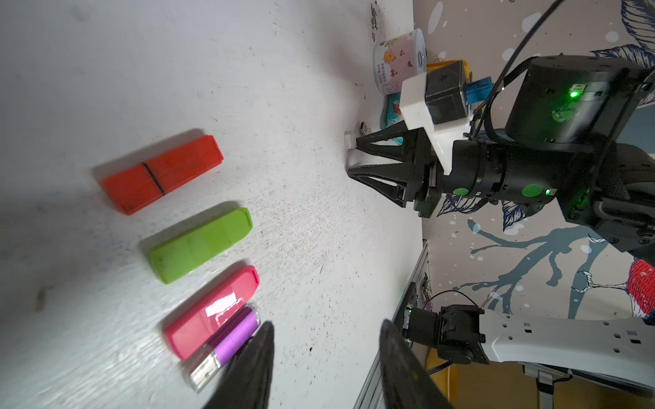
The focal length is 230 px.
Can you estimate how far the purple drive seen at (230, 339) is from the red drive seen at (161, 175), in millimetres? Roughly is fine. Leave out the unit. 100
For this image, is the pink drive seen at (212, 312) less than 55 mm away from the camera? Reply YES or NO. NO.
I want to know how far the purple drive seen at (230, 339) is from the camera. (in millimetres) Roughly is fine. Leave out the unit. 143
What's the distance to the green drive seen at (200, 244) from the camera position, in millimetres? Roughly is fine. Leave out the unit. 126
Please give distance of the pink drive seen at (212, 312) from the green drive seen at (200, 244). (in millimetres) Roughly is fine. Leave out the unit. 38
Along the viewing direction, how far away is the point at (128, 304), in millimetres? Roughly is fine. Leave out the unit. 107
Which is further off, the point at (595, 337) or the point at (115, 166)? point at (595, 337)
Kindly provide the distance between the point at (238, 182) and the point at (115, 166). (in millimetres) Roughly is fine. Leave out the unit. 64
